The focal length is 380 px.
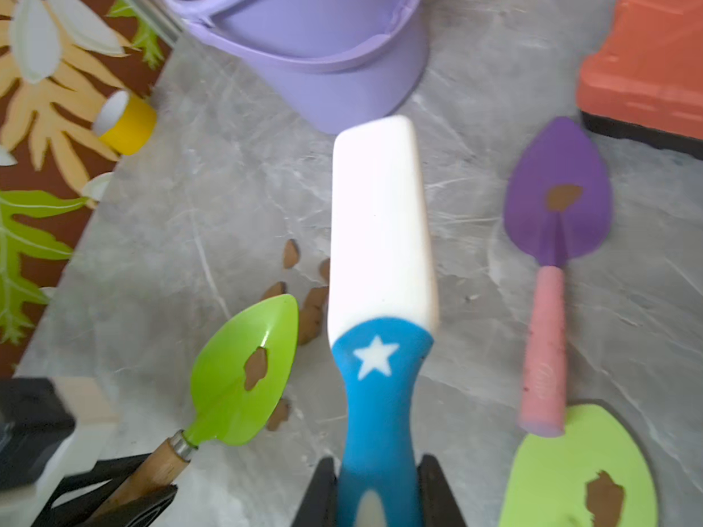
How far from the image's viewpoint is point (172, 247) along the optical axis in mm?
506

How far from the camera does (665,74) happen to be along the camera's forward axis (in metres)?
0.22

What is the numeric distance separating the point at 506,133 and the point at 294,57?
7.34 inches

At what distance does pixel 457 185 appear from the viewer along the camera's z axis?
0.33 metres

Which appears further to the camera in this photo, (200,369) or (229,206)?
(229,206)

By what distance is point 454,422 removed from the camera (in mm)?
265

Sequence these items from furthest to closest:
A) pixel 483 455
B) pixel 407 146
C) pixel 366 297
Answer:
pixel 483 455
pixel 407 146
pixel 366 297

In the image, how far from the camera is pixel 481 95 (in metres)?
0.35

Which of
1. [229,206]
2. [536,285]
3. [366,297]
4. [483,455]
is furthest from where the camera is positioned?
[229,206]

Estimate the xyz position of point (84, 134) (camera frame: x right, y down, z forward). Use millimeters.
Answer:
(-449, -203, 671)

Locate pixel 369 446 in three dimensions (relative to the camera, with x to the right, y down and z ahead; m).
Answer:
(0.004, 0.038, 0.086)

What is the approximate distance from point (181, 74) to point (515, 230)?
0.64m

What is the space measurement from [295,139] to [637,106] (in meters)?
0.34

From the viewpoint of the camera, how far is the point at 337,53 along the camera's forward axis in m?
0.31

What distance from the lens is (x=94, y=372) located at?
49.2 cm

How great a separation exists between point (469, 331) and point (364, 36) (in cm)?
23.6

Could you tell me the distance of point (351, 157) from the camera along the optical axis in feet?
0.47

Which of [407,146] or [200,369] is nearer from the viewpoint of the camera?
[407,146]

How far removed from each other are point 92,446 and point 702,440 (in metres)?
0.31

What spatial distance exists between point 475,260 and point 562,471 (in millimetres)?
143

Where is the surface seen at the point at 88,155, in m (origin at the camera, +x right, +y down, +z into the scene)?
(-0.448, -0.172, 0.678)

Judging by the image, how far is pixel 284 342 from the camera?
0.862 feet
